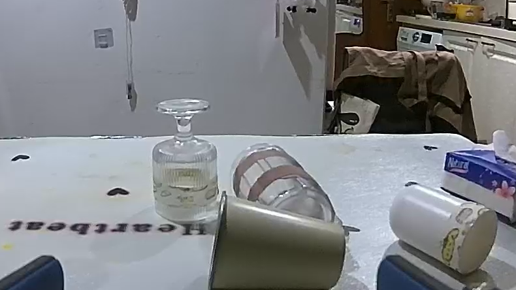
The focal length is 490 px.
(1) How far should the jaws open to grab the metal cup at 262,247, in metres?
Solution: 0.063m
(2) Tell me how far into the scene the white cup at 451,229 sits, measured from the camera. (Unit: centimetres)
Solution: 39.1cm
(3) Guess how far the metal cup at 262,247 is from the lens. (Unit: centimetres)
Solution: 35.9cm
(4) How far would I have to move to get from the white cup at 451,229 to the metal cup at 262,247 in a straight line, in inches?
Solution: 6.8in
